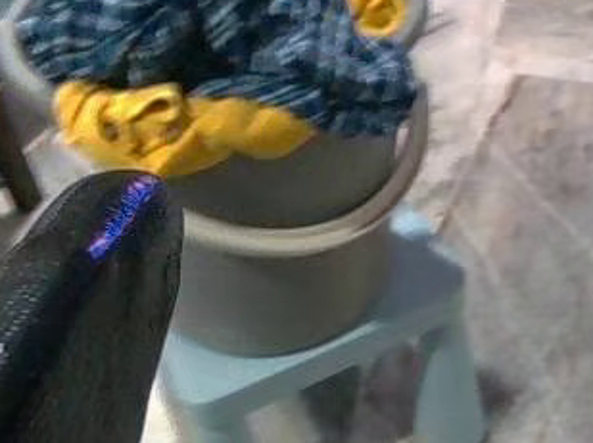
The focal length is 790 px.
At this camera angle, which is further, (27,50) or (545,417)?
(545,417)

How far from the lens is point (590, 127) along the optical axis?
52.86 inches

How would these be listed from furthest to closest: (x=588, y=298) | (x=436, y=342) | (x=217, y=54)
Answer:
(x=588, y=298) → (x=436, y=342) → (x=217, y=54)

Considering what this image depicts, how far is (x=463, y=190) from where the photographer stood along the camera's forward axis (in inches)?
49.61

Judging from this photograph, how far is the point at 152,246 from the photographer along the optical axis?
91 millimetres

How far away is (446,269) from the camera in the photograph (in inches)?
30.46

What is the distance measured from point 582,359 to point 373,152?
1.925ft

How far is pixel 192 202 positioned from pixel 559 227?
2.633ft

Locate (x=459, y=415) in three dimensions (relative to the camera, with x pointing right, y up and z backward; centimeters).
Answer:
(18.8, -22.1, -89.2)

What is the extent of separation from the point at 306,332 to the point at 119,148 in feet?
0.93

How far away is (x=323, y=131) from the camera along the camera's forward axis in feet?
1.55

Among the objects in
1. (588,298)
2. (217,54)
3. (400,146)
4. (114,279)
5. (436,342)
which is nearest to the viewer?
(114,279)

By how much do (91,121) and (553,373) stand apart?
0.73 metres

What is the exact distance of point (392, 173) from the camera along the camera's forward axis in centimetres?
60.0

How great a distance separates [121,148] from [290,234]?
0.13m

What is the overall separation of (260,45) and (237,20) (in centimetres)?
2.0

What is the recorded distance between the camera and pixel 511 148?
132.4 centimetres

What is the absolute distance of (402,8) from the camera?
0.57 meters

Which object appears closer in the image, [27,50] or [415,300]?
[27,50]

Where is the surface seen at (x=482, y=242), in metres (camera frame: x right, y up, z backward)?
(0.284, -0.032, -1.171)

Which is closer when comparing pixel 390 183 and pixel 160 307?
pixel 160 307

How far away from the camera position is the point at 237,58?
1.546 ft

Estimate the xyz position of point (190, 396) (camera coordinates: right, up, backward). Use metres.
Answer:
(-0.087, -0.148, -0.691)
